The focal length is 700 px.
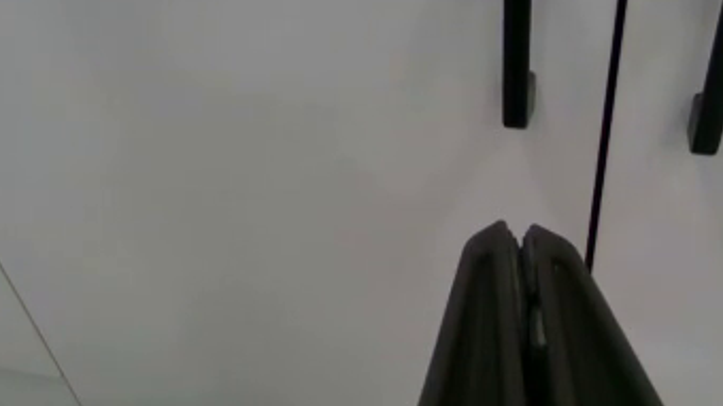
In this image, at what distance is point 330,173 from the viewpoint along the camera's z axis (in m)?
0.365

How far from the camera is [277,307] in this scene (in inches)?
17.23

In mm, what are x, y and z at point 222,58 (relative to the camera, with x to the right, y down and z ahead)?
(-64, -67, 349)

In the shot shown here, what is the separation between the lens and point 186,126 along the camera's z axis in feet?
1.246

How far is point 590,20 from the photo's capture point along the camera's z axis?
0.278 meters

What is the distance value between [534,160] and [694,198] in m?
0.076

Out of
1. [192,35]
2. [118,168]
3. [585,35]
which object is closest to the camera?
[585,35]

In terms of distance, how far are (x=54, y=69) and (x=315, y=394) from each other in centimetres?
24.9

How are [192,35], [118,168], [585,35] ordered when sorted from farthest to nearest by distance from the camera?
1. [118,168]
2. [192,35]
3. [585,35]

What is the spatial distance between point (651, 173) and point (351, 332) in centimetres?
20.8

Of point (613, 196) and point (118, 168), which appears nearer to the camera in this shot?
point (613, 196)

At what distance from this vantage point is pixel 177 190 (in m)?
0.408

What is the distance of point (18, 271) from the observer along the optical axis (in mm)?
502

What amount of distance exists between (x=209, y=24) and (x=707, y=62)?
0.722 feet

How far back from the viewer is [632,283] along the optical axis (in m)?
0.341

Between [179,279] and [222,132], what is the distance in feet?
0.397

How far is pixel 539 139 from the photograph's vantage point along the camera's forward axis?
314mm

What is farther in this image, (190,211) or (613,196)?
(190,211)

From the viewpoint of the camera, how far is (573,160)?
314 millimetres

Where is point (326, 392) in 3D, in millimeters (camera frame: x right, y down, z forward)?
(-23, 129, 471)

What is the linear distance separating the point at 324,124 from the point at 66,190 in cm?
17.9

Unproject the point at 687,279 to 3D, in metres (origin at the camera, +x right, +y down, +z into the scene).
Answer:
(0.164, 0.038, 0.328)

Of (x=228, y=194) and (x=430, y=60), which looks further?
(x=228, y=194)
